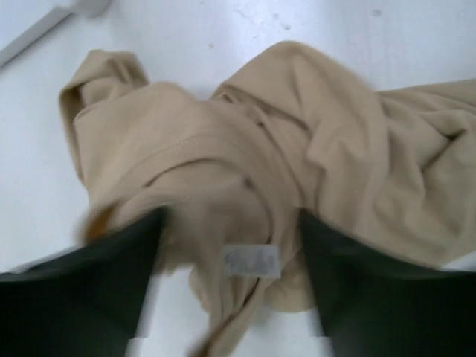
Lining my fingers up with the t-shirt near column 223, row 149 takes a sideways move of 0.4 centimetres to the left.
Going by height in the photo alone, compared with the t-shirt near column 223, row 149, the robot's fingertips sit lower.
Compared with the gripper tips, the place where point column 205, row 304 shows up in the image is lower.
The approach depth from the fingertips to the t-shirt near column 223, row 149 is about 4.1 centimetres.
